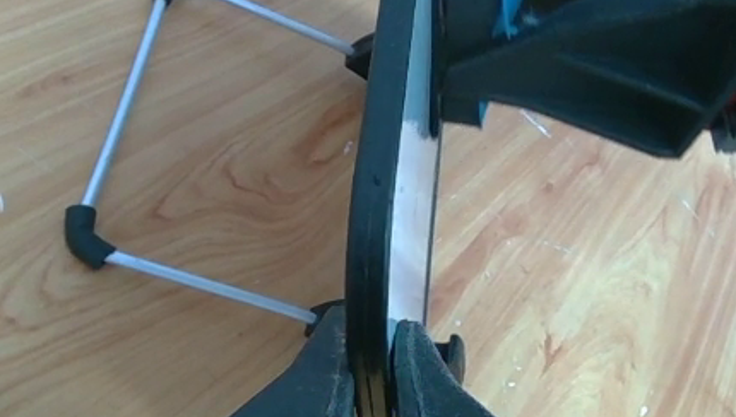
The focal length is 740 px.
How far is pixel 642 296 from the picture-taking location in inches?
17.64

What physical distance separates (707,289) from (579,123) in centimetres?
31.6

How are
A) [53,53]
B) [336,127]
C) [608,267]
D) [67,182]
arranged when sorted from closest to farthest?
[67,182] → [53,53] → [336,127] → [608,267]

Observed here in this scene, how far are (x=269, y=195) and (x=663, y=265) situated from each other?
280 mm

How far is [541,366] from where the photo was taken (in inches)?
14.64

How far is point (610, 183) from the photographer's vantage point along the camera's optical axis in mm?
487

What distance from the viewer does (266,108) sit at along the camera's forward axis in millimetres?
354

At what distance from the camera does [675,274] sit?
480 millimetres

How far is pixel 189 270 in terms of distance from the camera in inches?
11.50

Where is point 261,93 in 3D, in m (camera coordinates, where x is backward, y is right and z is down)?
(-0.357, -0.051, -0.055)

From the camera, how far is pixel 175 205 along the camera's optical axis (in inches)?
11.94

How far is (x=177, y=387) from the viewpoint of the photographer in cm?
26.8

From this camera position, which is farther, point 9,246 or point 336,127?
point 336,127

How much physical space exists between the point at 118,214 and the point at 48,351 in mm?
61

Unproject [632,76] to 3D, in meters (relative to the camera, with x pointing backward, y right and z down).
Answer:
(-0.216, 0.077, -0.039)

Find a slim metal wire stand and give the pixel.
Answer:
(117, 127)

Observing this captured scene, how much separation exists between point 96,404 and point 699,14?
22.1 centimetres

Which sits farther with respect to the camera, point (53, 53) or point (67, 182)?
point (53, 53)
